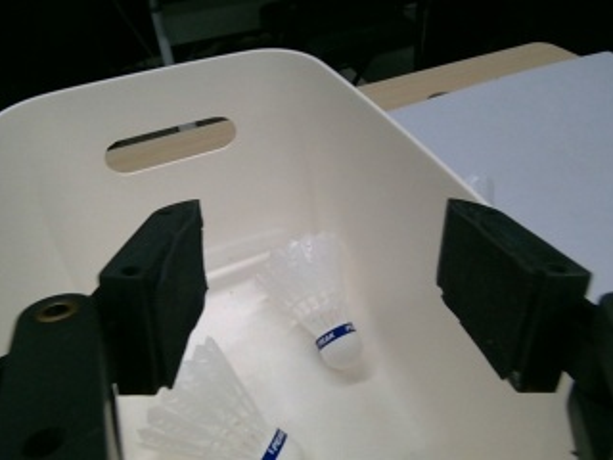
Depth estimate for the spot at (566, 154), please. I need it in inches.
I'd estimate 16.4 inches.

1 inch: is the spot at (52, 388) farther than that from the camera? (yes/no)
Yes.

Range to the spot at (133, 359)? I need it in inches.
Roughly 2.9 inches.

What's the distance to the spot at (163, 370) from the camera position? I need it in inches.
Estimated at 3.0 inches.

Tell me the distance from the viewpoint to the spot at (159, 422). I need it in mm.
The depth is 236 millimetres.

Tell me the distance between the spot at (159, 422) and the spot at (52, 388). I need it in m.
Roughly 0.211 metres.

